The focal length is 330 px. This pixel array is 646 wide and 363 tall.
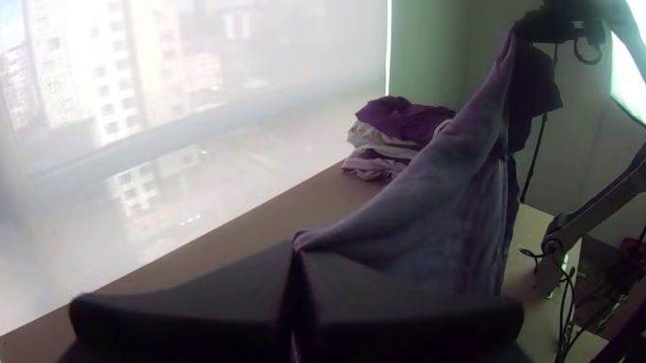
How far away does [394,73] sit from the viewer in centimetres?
129.8

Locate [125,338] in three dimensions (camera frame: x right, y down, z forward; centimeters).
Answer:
(-2.8, 2.3, 3.7)

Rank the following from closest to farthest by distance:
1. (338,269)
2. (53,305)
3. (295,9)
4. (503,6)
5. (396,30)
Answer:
(338,269) → (53,305) → (295,9) → (396,30) → (503,6)

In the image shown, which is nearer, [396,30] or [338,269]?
[338,269]

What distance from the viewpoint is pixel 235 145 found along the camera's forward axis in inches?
34.77

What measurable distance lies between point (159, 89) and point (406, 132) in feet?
2.044

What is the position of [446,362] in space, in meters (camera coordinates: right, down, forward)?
(0.018, 0.026, 0.041)

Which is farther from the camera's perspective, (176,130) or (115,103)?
(176,130)

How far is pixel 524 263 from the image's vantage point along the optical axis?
0.635m

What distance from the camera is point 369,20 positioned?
108.6cm

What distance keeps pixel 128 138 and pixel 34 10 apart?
374 mm

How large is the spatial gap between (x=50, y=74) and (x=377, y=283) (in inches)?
28.49

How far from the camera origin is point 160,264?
640 millimetres

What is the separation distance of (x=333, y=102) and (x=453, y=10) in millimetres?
1050

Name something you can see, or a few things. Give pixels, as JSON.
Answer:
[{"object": "cloth", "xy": [442, 203]}]

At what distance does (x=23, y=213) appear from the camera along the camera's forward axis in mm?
498

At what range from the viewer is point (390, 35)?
120.1 centimetres

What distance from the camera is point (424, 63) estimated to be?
1.456 meters
